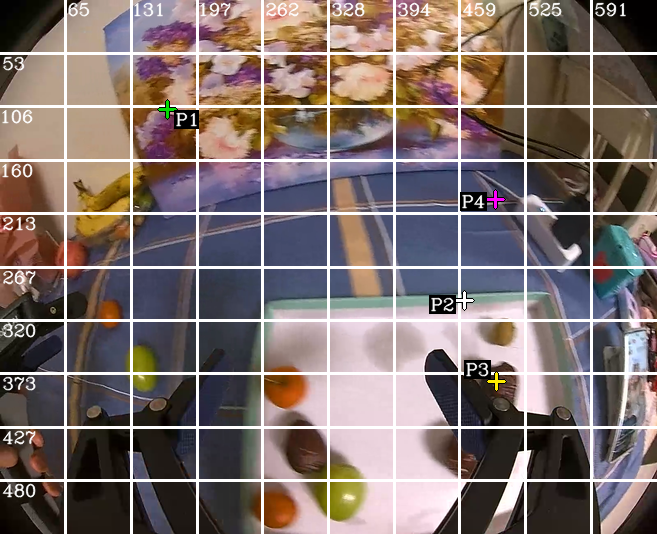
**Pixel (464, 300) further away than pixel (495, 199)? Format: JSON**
{"estimate": false}

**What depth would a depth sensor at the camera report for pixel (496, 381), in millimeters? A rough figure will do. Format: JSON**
{"estimate_mm": 158}

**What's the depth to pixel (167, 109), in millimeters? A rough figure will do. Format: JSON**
{"estimate_mm": 237}

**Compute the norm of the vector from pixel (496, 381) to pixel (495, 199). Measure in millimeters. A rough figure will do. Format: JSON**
{"estimate_mm": 278}

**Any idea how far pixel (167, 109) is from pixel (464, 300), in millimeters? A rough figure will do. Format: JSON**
{"estimate_mm": 436}

